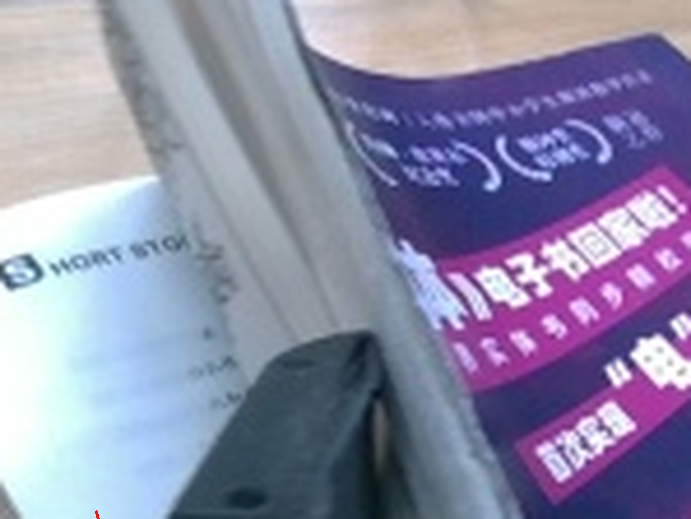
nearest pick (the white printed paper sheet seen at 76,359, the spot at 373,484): spot at 373,484
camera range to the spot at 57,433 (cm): 15
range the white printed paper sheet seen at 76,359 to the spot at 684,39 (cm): 19
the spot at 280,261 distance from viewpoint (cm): 13
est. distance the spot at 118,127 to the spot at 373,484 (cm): 12
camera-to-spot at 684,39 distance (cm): 27
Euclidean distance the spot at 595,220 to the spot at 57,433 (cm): 10
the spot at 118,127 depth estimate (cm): 20
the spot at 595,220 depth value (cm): 19
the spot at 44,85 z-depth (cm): 20
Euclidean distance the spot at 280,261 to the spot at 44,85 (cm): 9
